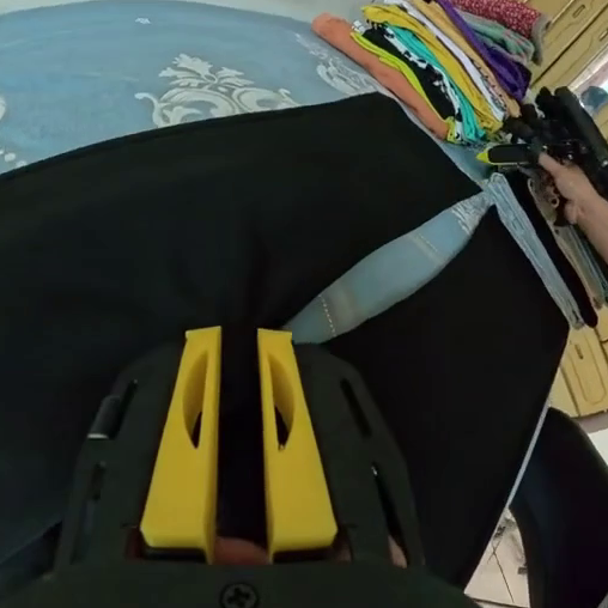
Give me the depth of the point at <490, 109>. Tell me briefly. Close to 51.6 cm.
50 cm — is the point at <359, 64> closer than that to the camera? Answer yes or no. No.
What's the camera depth reading for the point at <496, 125>? Tell me briefly. 52.4 cm or so.
Along the viewing direction, how far away is the point at <187, 261>? Tell me briefly. Estimated at 20.5 cm.
Find the distance between the point at <411, 126> and the camera. Tell me briefly. About 53.0 cm.
Can you tell me which is farther away, the point at <12, 93> or the point at <418, 238>? Tell me briefly. That's the point at <418, 238>.
What is the distance between the point at <496, 125> and the point at <490, 109>, measured point to point? Tell me briefly. I'd say 2.9 cm.
